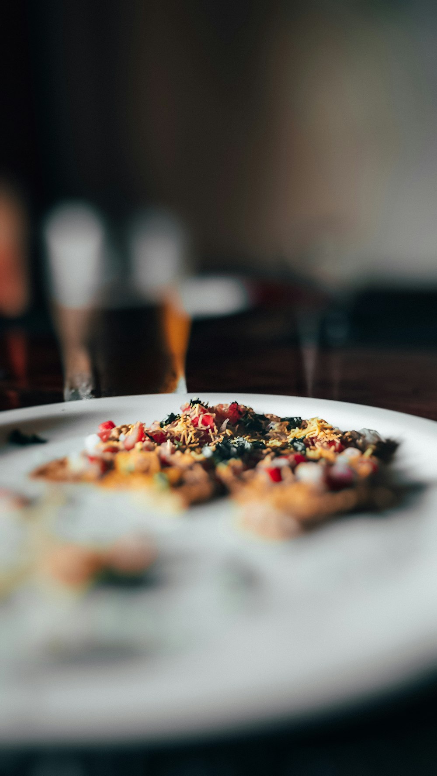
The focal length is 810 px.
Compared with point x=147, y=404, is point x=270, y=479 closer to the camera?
yes

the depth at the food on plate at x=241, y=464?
0.323 m

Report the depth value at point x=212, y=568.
0.261 m

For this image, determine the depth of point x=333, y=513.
0.289 m

